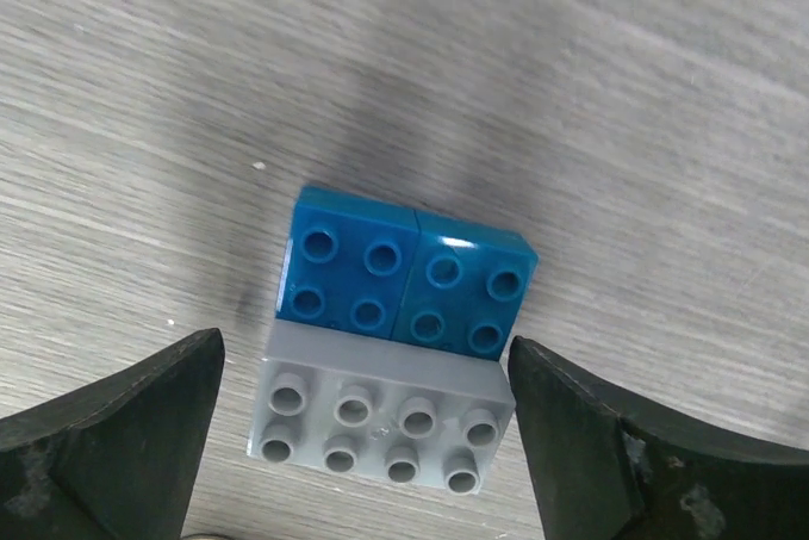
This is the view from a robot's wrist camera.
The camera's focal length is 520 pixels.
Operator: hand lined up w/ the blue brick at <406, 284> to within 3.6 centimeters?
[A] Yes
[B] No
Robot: A
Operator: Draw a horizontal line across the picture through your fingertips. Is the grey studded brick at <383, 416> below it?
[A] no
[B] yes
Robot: B
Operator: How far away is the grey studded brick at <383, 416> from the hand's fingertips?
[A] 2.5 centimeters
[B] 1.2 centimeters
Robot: A
